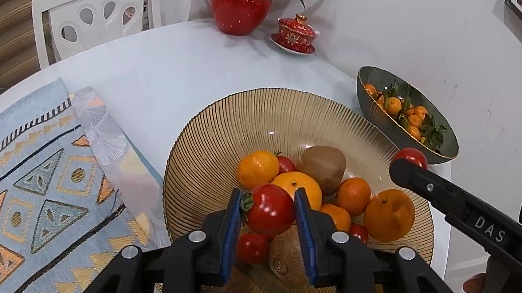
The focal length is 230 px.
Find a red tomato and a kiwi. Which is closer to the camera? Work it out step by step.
Red tomato: pixel (268, 208), depth ~ 10.6 cm
Kiwi: pixel (325, 163), depth ~ 23.7 cm
Comparison: 10.6 < 23.7
Answer: red tomato
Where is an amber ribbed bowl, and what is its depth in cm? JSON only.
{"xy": [284, 121], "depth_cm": 27.5}
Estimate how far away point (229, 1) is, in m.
0.449
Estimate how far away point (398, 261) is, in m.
0.061
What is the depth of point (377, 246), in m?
0.210
